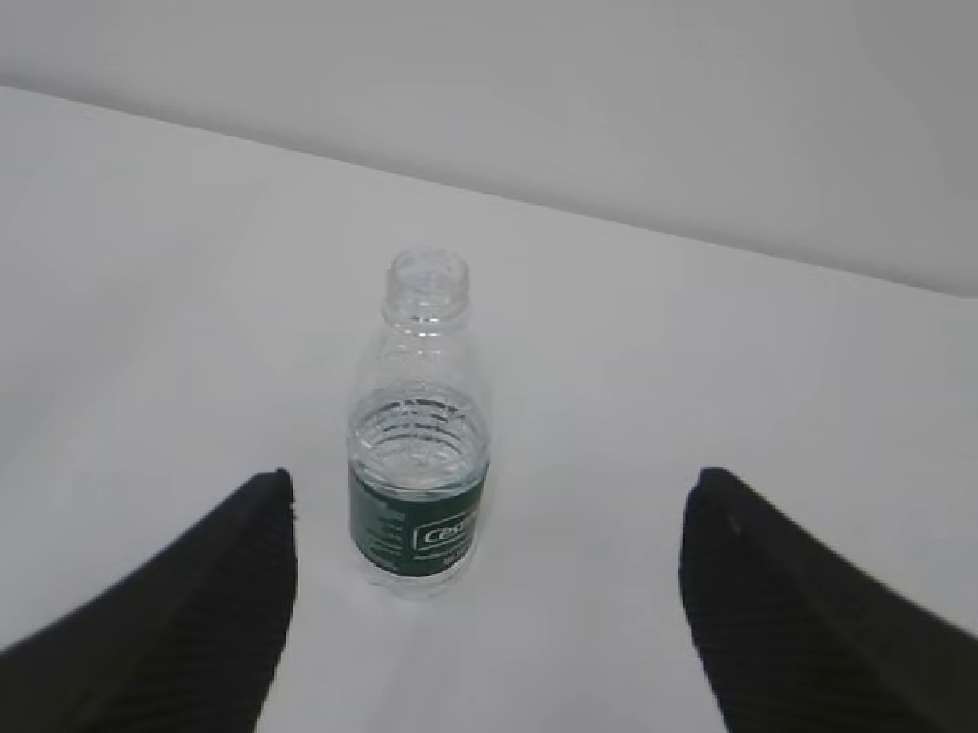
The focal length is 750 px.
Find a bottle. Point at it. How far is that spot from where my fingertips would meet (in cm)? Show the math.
Where the fingertips would meet: at (485, 496), depth ≈ 12.1 cm
Bottle: at (417, 443), depth ≈ 29.5 cm
Ahead = object depth − fingertip depth = 29.5 − 12.1 = 17.4 cm
Right of the fingertips ≈ -2.8 cm
Down from the fingertips ≈ 1.6 cm
Straight-line distance = √(ahead² + right² + down²) = √(17.4² + (-2.8)² + 1.6²) = 17.7 cm
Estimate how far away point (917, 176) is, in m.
0.56
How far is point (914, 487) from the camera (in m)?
0.43
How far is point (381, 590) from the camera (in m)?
0.35
